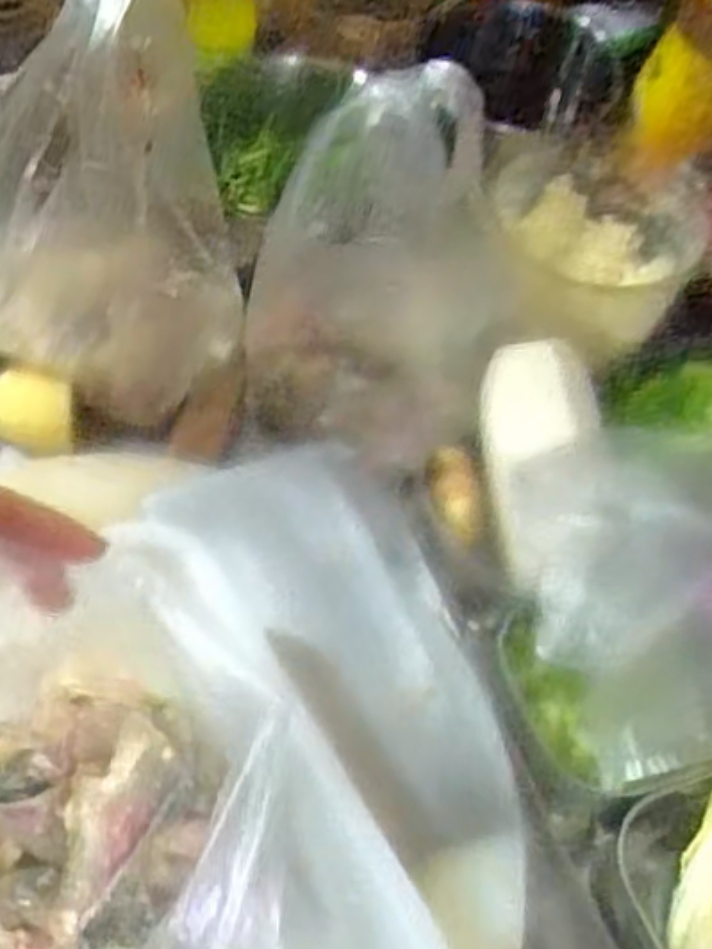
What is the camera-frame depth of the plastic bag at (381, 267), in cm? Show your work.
Edges: (452, 64), (343, 444)
Physical span across the view ≈ 21.8 cm
Apparent span = √((452 - 343)² + (444 - 64)²) = 395 px
Focal length ≈ 1020 px
Distance from the camera = focal length · physical span / apparent span = 1020 · 21.8 / 395 = 56.3 cm
